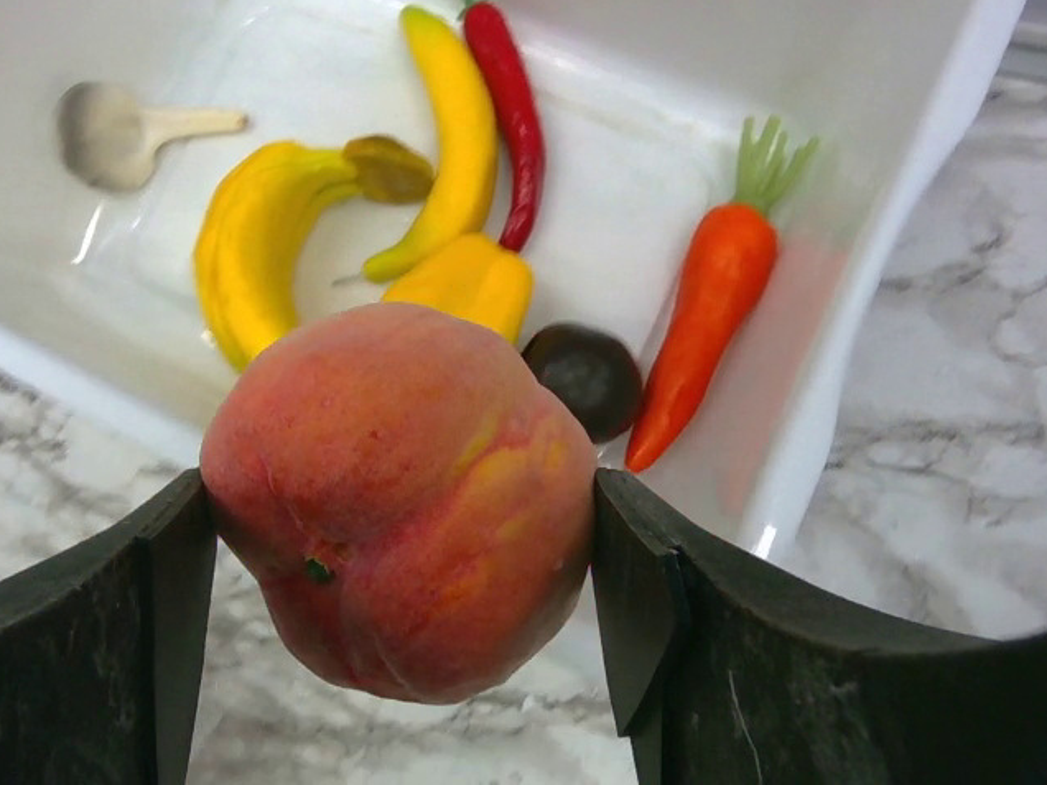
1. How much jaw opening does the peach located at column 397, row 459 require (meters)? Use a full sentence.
From the image, the width of the peach located at column 397, row 459 is estimated at 0.065 meters.
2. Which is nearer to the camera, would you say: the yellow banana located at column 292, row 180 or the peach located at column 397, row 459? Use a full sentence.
Measured from the camera, the closer of the yellow banana located at column 292, row 180 and the peach located at column 397, row 459 is the peach.
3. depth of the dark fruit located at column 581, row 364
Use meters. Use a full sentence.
The estimated depth of the dark fruit located at column 581, row 364 from the camera is 0.325 meters.
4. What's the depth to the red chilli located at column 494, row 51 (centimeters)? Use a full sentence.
The red chilli located at column 494, row 51 is at a depth of 38.4 centimeters.
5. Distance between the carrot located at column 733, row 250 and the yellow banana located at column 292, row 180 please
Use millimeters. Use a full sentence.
Measured point to point, the carrot located at column 733, row 250 and the yellow banana located at column 292, row 180 are 223 millimeters apart.
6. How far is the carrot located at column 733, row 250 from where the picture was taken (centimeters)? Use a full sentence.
From the lens, the carrot located at column 733, row 250 is about 34.4 centimeters away.
